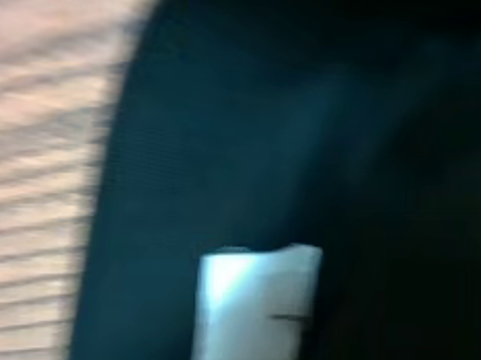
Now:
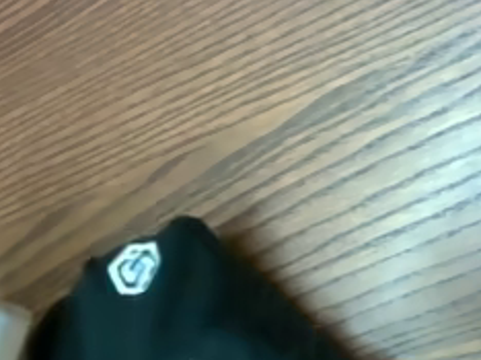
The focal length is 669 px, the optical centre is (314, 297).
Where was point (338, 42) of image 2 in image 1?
out of view
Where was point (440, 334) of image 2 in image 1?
out of view
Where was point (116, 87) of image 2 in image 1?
out of view
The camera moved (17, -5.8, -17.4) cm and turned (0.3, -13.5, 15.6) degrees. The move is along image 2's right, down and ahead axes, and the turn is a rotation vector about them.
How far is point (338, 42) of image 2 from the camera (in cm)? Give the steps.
Same point in image 1: out of view, so can't triangulate
Depth by eye ≈ 28.5 cm
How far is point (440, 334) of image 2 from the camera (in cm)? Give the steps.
Same point in image 1: out of view, so can't triangulate
Depth by eye ≈ 28.7 cm
